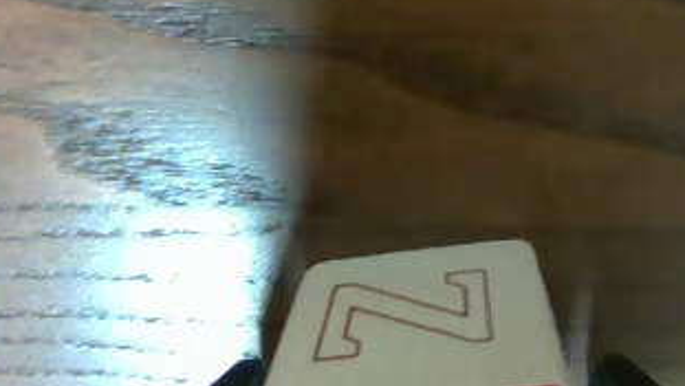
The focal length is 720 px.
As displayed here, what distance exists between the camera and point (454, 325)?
0.080m

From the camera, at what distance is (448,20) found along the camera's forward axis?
8.2cm

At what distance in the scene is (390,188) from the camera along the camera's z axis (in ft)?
0.299

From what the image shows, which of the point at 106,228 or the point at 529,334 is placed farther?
the point at 106,228

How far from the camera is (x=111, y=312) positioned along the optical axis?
10.3cm

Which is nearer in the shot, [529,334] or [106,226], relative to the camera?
[529,334]

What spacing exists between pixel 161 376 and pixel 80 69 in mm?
44

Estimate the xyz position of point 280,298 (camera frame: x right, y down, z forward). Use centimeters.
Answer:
(-0.8, 1.4, 9.9)

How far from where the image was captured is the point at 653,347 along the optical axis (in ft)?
0.311

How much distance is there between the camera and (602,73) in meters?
0.082

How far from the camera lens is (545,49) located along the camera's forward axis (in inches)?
3.23

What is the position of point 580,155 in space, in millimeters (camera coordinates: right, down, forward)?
(30, -5, 86)

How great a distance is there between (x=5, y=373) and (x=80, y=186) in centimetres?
3.2

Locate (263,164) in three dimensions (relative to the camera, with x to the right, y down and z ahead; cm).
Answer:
(-1.0, -0.4, 9.2)

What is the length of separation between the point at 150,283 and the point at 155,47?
3.2 centimetres

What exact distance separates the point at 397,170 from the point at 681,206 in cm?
3.7

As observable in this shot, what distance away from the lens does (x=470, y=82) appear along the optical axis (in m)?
0.085

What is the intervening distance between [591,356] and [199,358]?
0.178ft

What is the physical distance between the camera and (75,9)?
8.7 cm

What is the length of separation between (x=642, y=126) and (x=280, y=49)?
4.5 cm
